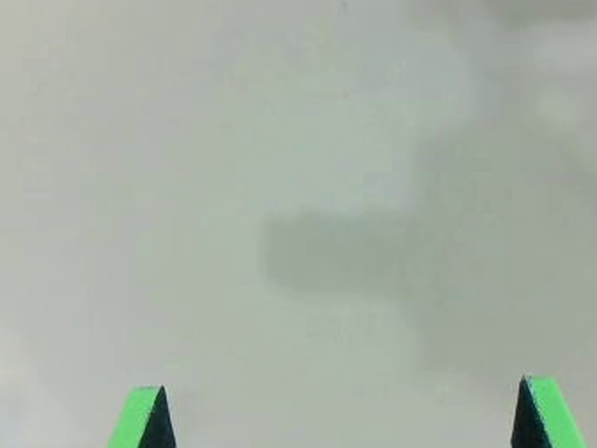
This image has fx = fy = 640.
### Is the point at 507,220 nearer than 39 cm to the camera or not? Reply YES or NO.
YES.

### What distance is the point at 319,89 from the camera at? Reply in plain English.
It's 27.9 cm away.

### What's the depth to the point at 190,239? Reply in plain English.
30.1 cm from the camera.

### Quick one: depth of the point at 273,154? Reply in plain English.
28.8 cm from the camera.

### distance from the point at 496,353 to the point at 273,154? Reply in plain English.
Roughly 13.8 cm.

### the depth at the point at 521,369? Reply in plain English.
I'd estimate 28.4 cm.

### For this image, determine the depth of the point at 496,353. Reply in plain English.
Close to 28.6 cm.

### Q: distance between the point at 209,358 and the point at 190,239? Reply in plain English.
Around 6.0 cm.

